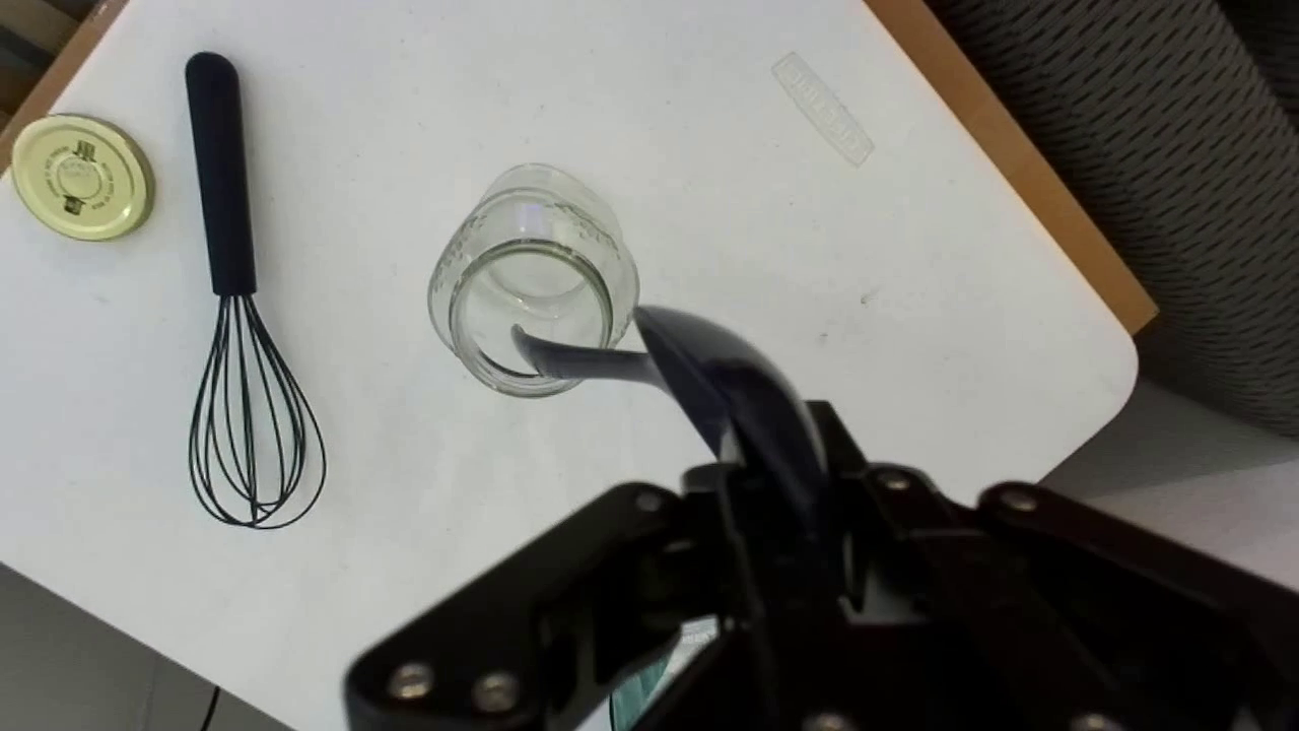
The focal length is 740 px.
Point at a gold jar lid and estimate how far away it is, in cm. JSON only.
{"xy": [83, 181], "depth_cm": 39.6}
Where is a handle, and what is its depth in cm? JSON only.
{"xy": [209, 69], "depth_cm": 37.8}
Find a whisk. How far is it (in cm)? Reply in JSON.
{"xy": [255, 427], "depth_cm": 46.2}
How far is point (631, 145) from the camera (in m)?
0.429
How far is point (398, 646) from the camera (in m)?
0.088
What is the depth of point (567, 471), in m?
0.498
